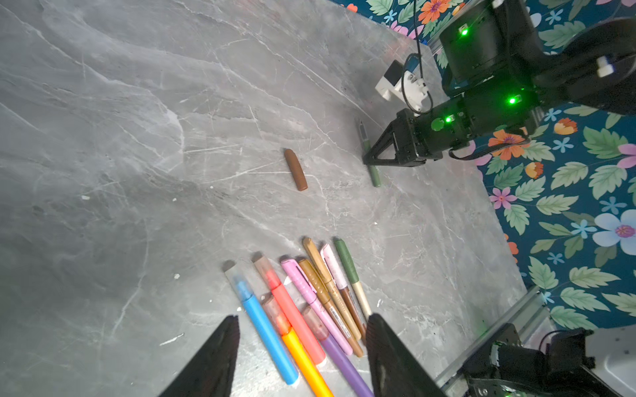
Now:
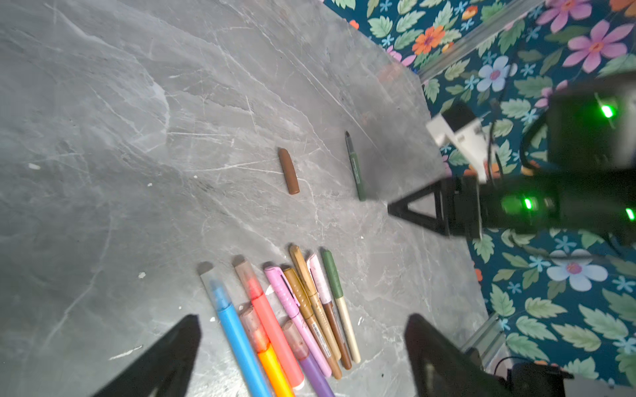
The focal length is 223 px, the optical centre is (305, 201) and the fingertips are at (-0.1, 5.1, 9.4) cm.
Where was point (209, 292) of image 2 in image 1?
[234, 286]
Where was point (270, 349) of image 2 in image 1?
[292, 332]
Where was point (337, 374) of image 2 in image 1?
[358, 352]
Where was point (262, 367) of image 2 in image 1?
[286, 348]
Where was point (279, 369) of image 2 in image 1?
[302, 349]
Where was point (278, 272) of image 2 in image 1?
[293, 264]
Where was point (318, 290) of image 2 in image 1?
[334, 277]
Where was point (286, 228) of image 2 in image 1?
[298, 222]
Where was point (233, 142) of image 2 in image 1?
[241, 150]
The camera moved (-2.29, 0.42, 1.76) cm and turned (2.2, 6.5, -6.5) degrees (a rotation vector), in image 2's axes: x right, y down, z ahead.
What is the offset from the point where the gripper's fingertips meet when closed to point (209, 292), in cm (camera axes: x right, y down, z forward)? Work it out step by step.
Match in image 1: (234, 286)
Lens distortion: small
Without the rotation = (234, 286) rotated by (-2.2, -6.5, 6.5) degrees = (193, 290)
Parallax in x = 193 - 209 = -16 px
Pixels from centre = 193 - 305 = -112 px
Depth = (focal length × move right - pixels from centre × move ahead) / parallax = (223 × (-2.29) - (-112) × 1.76) / (-16) = (-510.67 - (-197.12)) / (-16) = -313.55 / (-16) = 19.6 cm
Right of the camera ≈ -8.4 cm
Down from the camera ≈ 7.6 cm
Offset = (right, down, depth) - fingertips = (-8.4, 7.6, 19.6) - (-0.1, 5.1, 9.4) = (-8.3, 2.5, 10.2) cm
Between the fingers? no
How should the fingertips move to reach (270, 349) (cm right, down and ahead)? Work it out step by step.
Match in image 1: (292, 332)
Lens distortion: small
Without the rotation = (292, 332) rotated by (-2.2, -6.5, 6.5) degrees = (250, 342)
Parallax in x = 250 - 270 = -20 px
Pixels from centre = 250 - 305 = -55 px
Depth = (focal length × move right - pixels from centre × move ahead) / parallax = (223 × (-2.29) - (-55) × 1.76) / (-20) = (-510.67 - (-96.8)) / (-20) = -413.87 / (-20) = 20.7 cm
Right of the camera ≈ -3.2 cm
Down from the camera ≈ 13.0 cm
Offset = (right, down, depth) - fingertips = (-3.2, 13.0, 20.7) - (-0.1, 5.1, 9.4) = (-3.1, 7.9, 11.3) cm
Between the fingers? no
